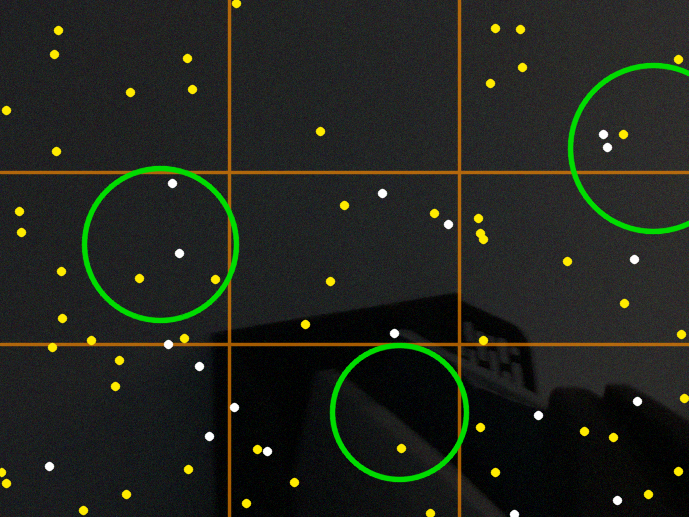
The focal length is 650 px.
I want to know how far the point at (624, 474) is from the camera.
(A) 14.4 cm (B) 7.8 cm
(B) 7.8 cm
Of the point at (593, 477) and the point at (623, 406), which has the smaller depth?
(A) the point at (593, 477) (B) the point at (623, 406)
(A) the point at (593, 477)
